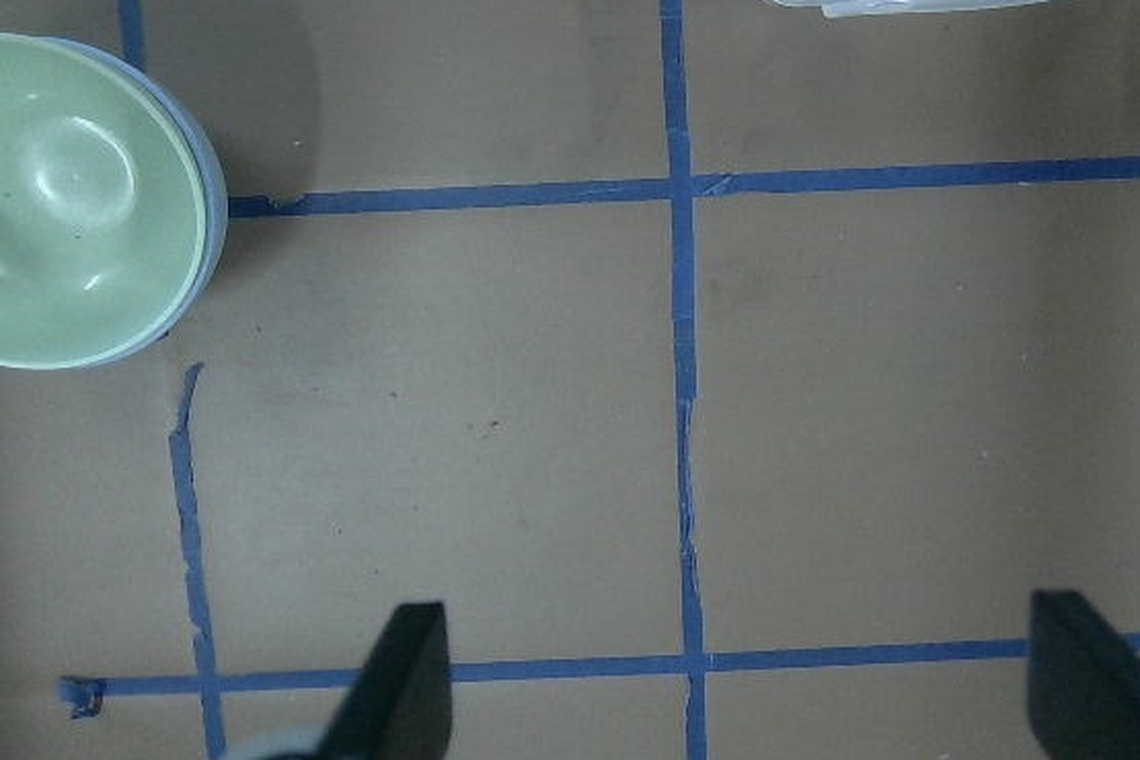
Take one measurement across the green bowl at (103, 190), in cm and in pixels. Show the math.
Physical size: about 12.4 cm
Edges: (103, 56), (103, 360)
Apparent size = 360 - 56 = 304 px
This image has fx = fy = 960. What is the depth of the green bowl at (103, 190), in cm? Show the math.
Distance from the camera = focal length * physical size / apparent size = 960 * 12.4 / 304 = 39.2 cm
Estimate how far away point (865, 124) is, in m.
0.440
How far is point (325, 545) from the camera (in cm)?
47.2
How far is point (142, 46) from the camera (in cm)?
43.4
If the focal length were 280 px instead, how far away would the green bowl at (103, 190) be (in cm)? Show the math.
Distance from the camera = focal length * physical size / apparent size = 280 * 12.4 / 304 = 11.4 cm
